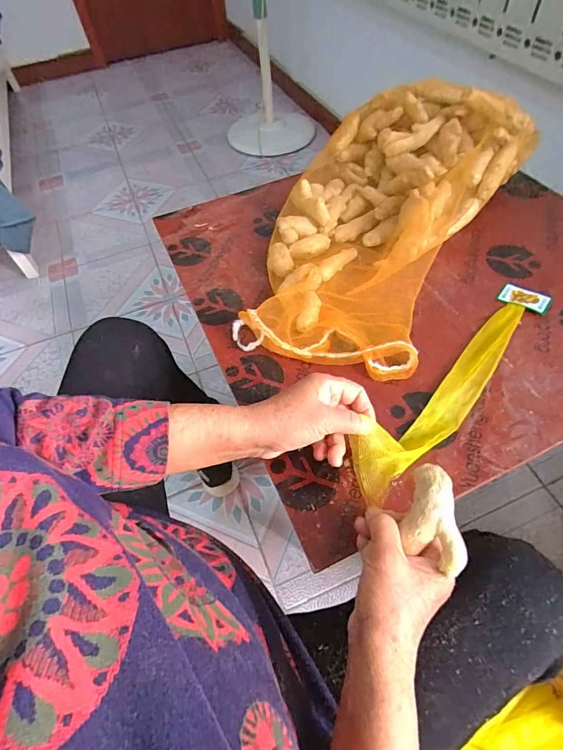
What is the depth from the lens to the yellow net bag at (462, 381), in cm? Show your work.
Edges: (357, 482), (544, 295)
True size across the line of sight ≈ 30.1 cm
Apparent size = √((544 − 357)² + (482 − 295)²) = 264 px
Focal length ≈ 390 px
Depth = focal length × true size ÷ apparent size = 390 × 30.1 ÷ 264 = 44.5 cm
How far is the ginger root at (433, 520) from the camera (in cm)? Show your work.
Edges: (425, 463), (450, 578)
True size across the line of sight ≈ 9.4 cm
Apparent size = √((450 − 425)² + (578 − 463)²) = 118 px
Depth = focal length × true size ÷ apparent size = 390 × 9.4 ÷ 118 = 31.1 cm
